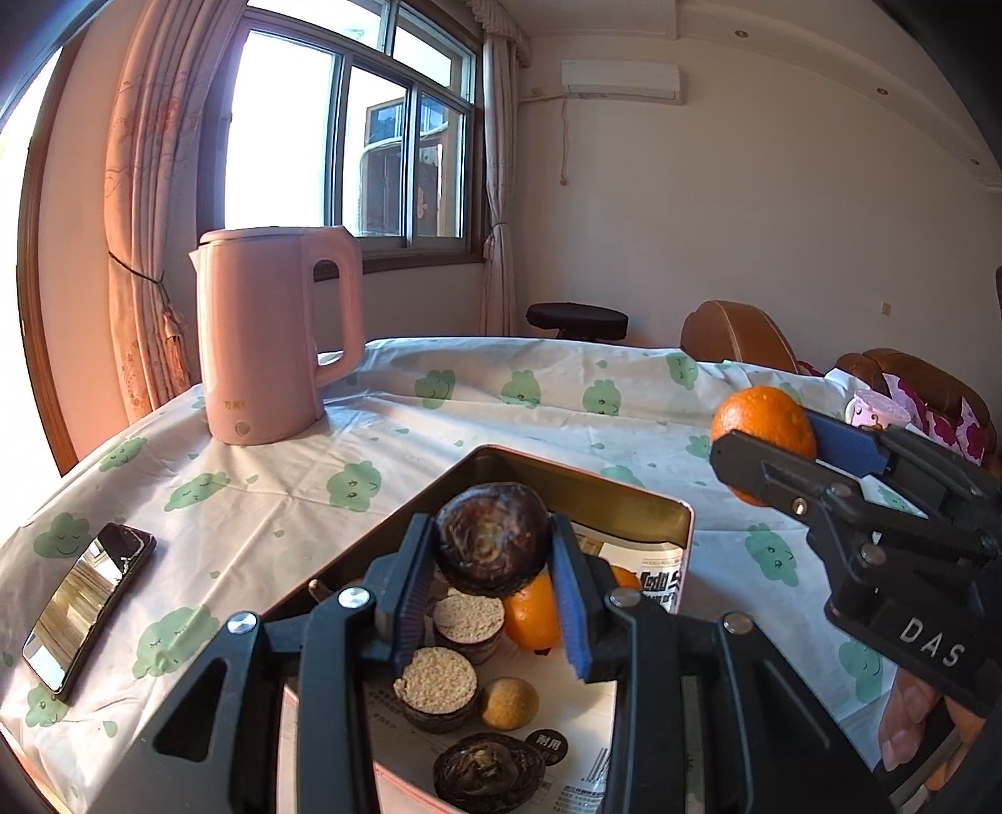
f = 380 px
Query: Would the dark wrinkled fruit near 492,548 be too wide for fingers opened to 3 inches? Yes or no?
Result: No.
Query: In the picture, is the dark wrinkled fruit near 492,548 further left or further right than the tin near 680,520?
Result: Left.
Query: To get the tin near 680,520 over to the dark wrinkled fruit near 492,548, would it have to move closer to the camera or farther from the camera?
Result: Closer.
